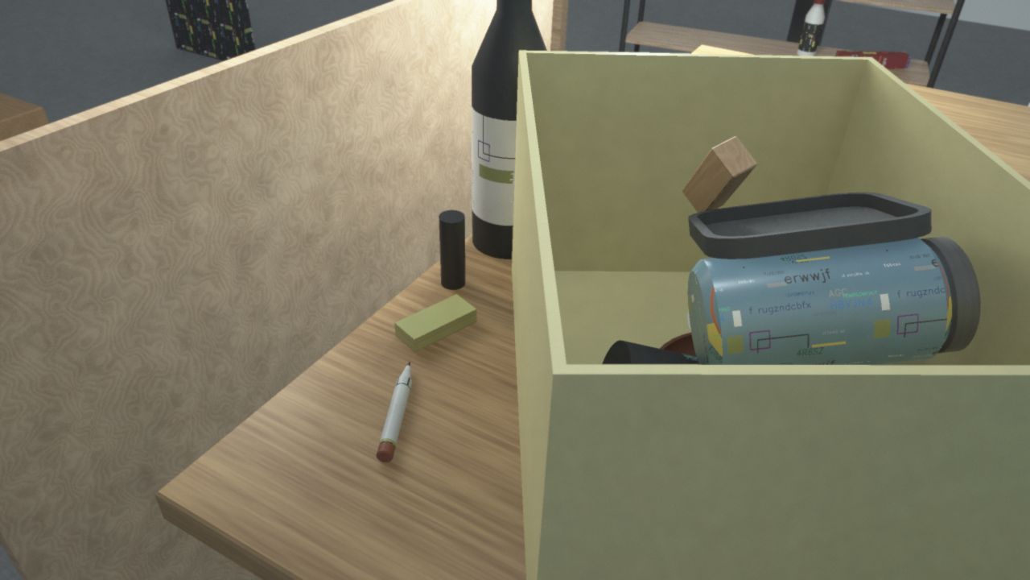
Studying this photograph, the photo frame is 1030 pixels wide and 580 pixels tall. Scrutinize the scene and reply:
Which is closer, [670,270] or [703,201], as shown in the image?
[703,201]

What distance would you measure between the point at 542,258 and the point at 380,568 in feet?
0.787

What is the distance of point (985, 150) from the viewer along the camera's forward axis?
487 mm

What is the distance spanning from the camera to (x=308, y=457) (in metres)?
0.546

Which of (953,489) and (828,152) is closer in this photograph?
(953,489)

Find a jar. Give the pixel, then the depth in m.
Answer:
(835, 305), 0.404 m

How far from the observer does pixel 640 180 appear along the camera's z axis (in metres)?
0.691

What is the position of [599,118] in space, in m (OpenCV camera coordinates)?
(0.074, -0.149, 0.655)

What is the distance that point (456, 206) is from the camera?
4.581ft

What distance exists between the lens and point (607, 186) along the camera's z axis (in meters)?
0.694

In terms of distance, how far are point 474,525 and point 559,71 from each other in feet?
1.213

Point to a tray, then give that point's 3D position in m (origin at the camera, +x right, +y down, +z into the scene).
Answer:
(807,218), at (0.197, -0.048, 0.504)

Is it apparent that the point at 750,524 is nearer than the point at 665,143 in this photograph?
Yes

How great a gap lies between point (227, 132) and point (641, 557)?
71.1 cm

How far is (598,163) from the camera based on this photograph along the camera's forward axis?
2.229 feet

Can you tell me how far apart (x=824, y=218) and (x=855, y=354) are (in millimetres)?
117

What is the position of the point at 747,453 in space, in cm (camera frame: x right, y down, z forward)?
(10.2, 7.2, 32.9)

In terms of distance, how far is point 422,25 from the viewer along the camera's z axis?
1.132 m

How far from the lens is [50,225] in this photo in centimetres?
71.8
